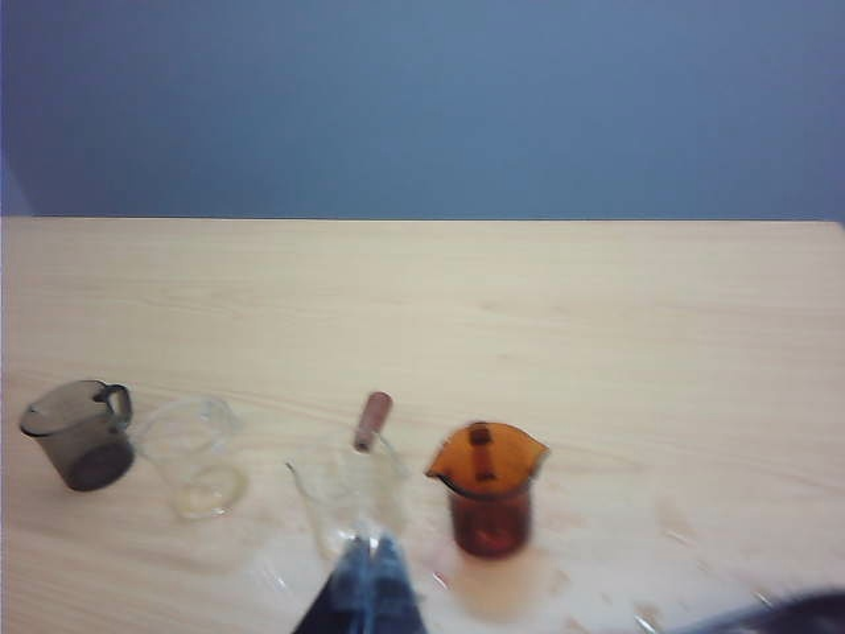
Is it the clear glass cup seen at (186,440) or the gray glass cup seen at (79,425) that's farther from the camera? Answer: clear glass cup
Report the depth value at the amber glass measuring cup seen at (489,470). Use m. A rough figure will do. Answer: 0.37
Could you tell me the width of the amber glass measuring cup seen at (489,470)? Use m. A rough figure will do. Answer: 0.06
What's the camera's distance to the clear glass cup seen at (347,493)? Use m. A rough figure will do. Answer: 0.41
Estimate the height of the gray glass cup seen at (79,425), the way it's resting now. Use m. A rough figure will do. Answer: 0.06
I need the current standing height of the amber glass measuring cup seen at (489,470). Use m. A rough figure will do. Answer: 0.06
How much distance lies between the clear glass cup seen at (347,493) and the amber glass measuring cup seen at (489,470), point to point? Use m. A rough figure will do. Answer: 0.10
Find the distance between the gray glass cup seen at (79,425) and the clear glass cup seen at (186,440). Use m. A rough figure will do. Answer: 0.08
